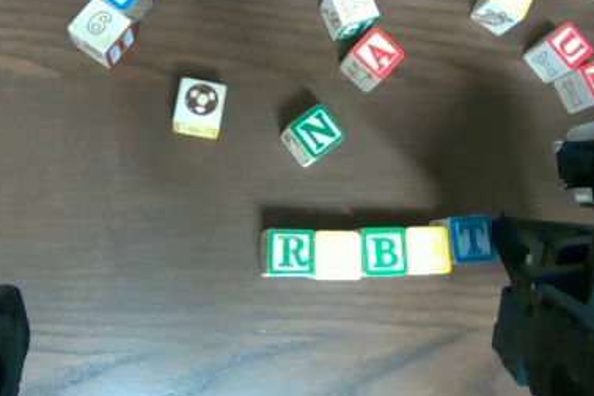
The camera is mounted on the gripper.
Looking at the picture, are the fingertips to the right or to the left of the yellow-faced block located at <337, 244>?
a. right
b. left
b
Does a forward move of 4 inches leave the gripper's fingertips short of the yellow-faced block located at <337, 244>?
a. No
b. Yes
b
